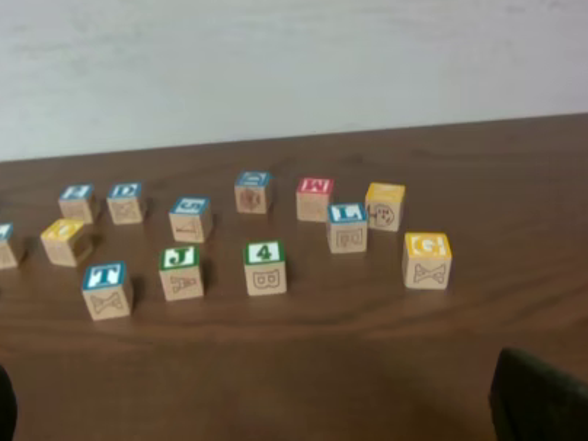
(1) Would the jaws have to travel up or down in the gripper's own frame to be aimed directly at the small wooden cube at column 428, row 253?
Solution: Down
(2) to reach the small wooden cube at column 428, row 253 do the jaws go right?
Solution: Yep
